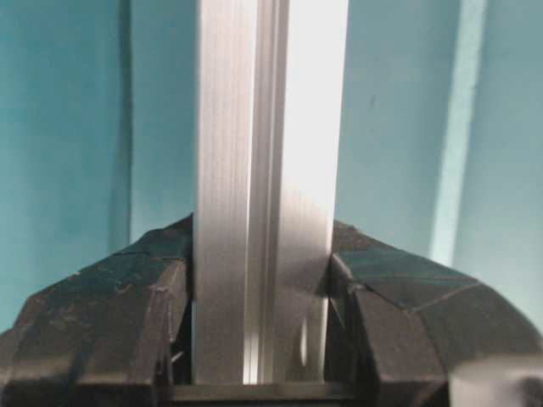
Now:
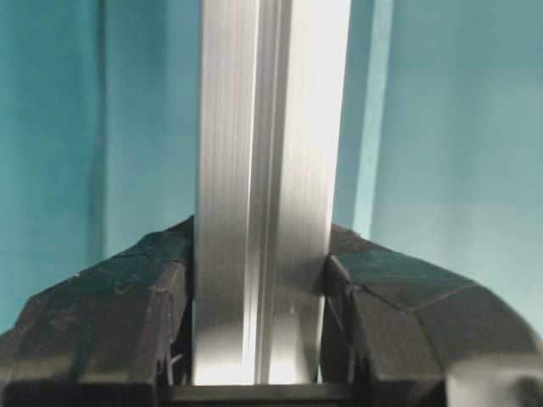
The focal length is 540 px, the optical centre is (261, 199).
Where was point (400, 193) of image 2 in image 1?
[498, 190]
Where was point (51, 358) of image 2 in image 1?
on the gripper
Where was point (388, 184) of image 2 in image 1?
[482, 179]
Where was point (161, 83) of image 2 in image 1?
hidden
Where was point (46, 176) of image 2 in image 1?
[77, 167]
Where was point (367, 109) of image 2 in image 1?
[460, 89]
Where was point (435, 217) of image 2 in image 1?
[539, 219]
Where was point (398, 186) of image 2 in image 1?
[495, 182]
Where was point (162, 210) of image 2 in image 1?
hidden
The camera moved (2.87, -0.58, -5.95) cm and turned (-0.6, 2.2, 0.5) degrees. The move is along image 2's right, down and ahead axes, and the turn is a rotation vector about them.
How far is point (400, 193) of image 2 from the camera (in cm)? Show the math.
Same point in image 1: (498, 190)
Lens distortion: small
With the camera's turn undone = (498, 190) rotated by (0.6, -2.2, -0.5) degrees = (474, 183)
Parallax in x = 474 − 400 = 74 px
Pixels from centre = 474 − 261 = 213 px
Depth = (focal length × move right − pixels from centre × move ahead) ÷ parallax = (540 × 2.87 − 213 × (-5.95)) ÷ 74 = (1549.8 − (-1267.35)) ÷ 74 = 2817.15 ÷ 74 = 38.1 cm
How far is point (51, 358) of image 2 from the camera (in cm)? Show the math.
Same point in image 1: it moves with the camera, so can't triangulate
Depth by eye ≈ 6.8 cm
